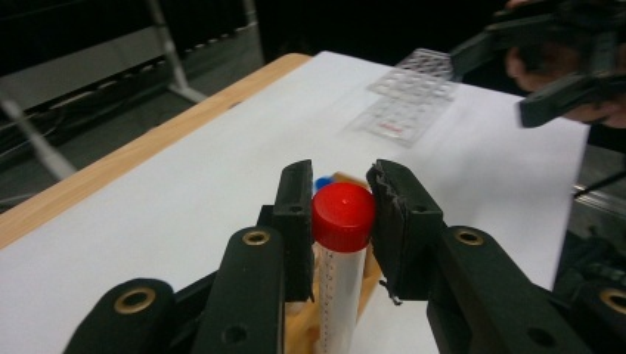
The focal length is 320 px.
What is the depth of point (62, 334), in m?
0.288
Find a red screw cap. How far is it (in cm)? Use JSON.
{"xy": [344, 210], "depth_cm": 8.7}
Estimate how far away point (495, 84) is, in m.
0.941
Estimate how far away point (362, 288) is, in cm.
28.9
